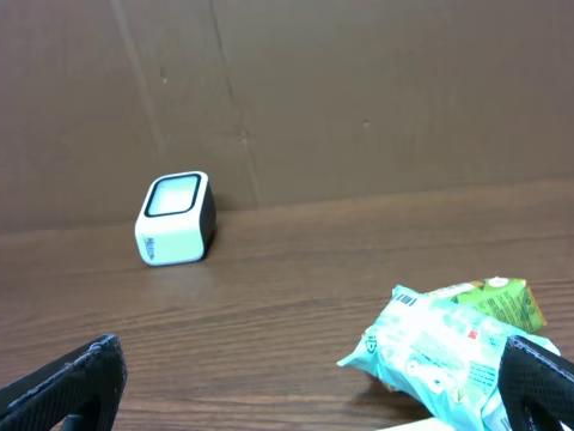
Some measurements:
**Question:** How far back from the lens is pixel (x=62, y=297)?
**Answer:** 51.4 cm

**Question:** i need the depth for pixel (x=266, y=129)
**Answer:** 60.9 cm

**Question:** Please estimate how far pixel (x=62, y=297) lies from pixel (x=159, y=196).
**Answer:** 17.7 cm

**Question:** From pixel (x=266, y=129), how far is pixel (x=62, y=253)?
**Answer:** 38.2 cm

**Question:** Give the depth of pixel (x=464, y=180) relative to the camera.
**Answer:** 59.3 cm

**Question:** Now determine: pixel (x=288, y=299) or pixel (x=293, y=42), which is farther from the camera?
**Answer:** pixel (x=293, y=42)

